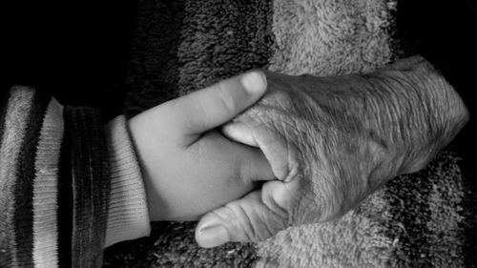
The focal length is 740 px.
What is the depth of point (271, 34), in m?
0.512
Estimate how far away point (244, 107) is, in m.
0.392
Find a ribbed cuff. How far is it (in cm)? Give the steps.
Location: (125, 187)
Opposite edges: (118, 116), (129, 239)
Span in pixels = sqrt((129 - 118)^2 + (239 - 116)^2) = 123 px
Physical span ≈ 6.2 cm
Distance from the camera = focal length * physical span / span in pixels = 740 * 6.2 / 123 = 37.3 cm
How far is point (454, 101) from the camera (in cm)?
45.7
